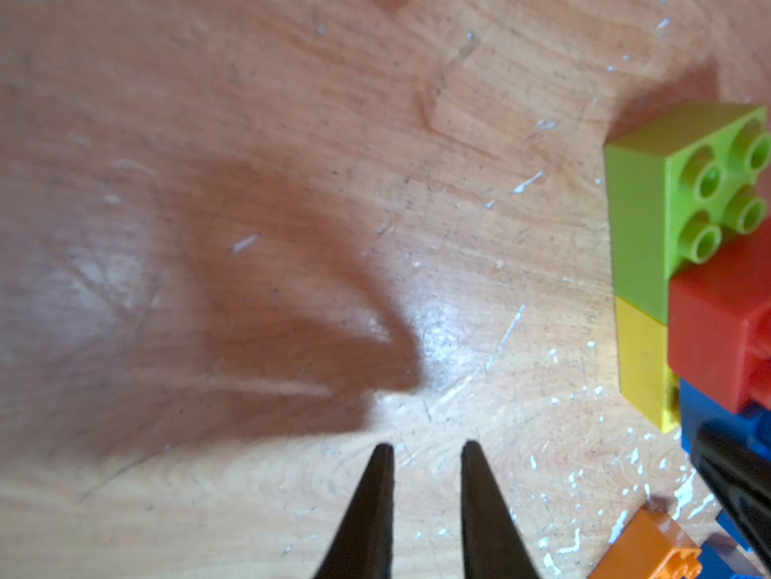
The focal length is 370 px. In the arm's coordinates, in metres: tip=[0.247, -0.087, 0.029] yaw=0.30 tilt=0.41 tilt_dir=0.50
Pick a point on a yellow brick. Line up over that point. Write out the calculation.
Yellow brick: pixel (649, 382)
Going straight down, the gripper lands at: (405, 418)
Offset right in the picture ~ 0.084 m
Offset up in the picture ~ -0.005 m, after correcting for the viewing angle (in raw pixels, the point is above the landing spot)
Picture right, in the arm's axes = (cos(yaw), sin(yaw)) = (cos(0.30), sin(0.30)) = (0.955, 0.296)
Picture up, in the arm's axes = (-sin(yaw), cos(yaw)) = (-0.296, 0.955)
Move = offset right * picture right + offset up * picture up = 0.084 * (0.955, 0.296) + (-0.005) * (-0.296, 0.955) = (0.082, 0.020) m
Target = tip + move = (0.247, -0.087) + (0.082, 0.020) = (0.329, -0.067) m
Length of the move = sqrt(0.082**2 + 0.020**2) = 0.084 m
Lined up already (within 0.02 m)? 0.084 >= 0.02, so no
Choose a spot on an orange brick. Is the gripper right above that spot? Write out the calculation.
Orange brick: pixel (652, 556)
Going straight down, the gripper lands at: (405, 418)
Offset right in the picture ~ 0.116 m
Offset up in the picture ~ -0.110 m
Picture right, in the arm's axes = (cos(yaw), sin(yaw)) = (cos(0.30), sin(0.30)) = (0.955, 0.296)
Picture up, in the arm's axes = (-sin(yaw), cos(yaw)) = (-0.296, 0.955)
Move = offset right * picture right + offset up * picture up = 0.116 * (0.955, 0.296) + (-0.110) * (-0.296, 0.955) = (0.143, -0.071) m
Target = tip + move = (0.247, -0.087) + (0.143, -0.071) = (0.390, -0.158) m
Length of the move = sqrt(0.143**2 + (-0.071)**2) = 0.160 m
Lined up (within 0.02 m)? 0.160 >= 0.02, so no
